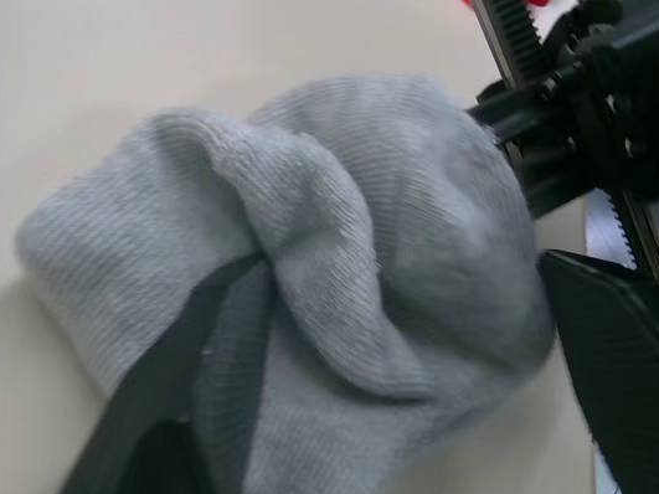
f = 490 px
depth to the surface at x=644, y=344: 0.065 meters
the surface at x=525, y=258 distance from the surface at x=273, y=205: 0.055 meters
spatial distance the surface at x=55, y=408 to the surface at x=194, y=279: 0.031 meters
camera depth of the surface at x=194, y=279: 0.090 meters
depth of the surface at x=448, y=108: 0.099 meters
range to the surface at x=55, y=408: 0.084 meters
